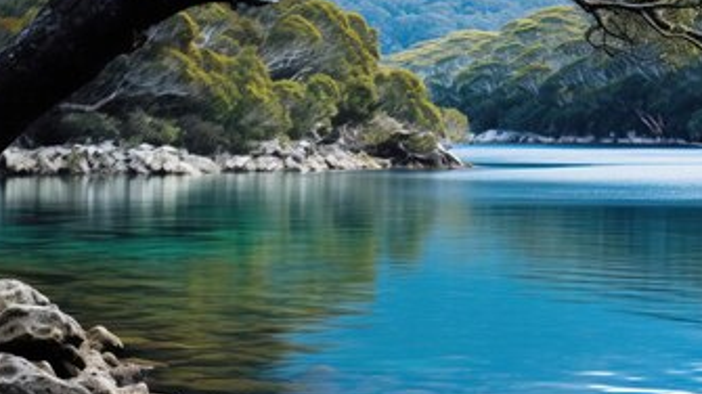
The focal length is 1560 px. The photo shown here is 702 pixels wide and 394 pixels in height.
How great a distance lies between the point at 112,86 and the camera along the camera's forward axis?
211 feet

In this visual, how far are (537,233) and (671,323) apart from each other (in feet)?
53.8

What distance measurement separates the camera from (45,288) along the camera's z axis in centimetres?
2457

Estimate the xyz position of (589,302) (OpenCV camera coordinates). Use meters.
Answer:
(3.62, 1.61, 23.54)

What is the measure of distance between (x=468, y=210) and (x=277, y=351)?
2824 centimetres

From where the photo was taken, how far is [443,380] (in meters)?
16.6

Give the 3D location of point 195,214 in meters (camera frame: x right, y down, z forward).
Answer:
(-4.20, 0.48, 42.83)

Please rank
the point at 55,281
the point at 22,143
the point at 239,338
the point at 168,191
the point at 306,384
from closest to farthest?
1. the point at 306,384
2. the point at 239,338
3. the point at 55,281
4. the point at 168,191
5. the point at 22,143

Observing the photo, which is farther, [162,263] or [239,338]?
[162,263]

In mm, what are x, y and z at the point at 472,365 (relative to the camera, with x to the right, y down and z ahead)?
(1371, 1905, 17597)

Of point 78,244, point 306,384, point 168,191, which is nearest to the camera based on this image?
point 306,384

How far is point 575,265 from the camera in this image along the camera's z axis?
29.6m

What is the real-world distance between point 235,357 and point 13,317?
4.39 m

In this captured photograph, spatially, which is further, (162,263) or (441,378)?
(162,263)

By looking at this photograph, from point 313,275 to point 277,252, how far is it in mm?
4465

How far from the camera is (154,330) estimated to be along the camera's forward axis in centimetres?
1996

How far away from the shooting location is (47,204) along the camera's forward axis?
45551mm

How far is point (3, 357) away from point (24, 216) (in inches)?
1185

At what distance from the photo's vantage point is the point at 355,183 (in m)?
66.6

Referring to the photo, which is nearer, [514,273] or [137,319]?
[137,319]

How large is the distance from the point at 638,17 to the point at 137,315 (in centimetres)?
823

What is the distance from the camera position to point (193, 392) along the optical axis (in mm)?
15323

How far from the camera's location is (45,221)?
3892 cm
